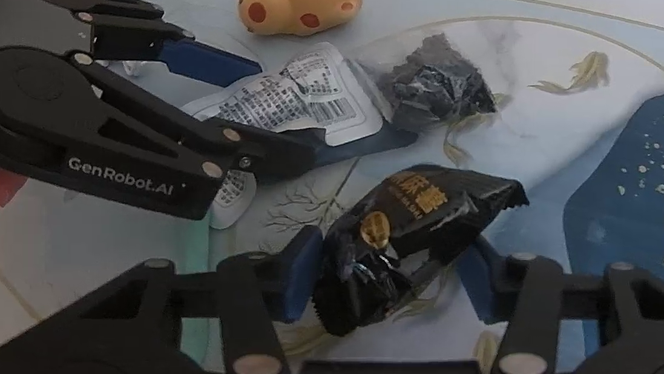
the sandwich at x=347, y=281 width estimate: no sandwich in this image
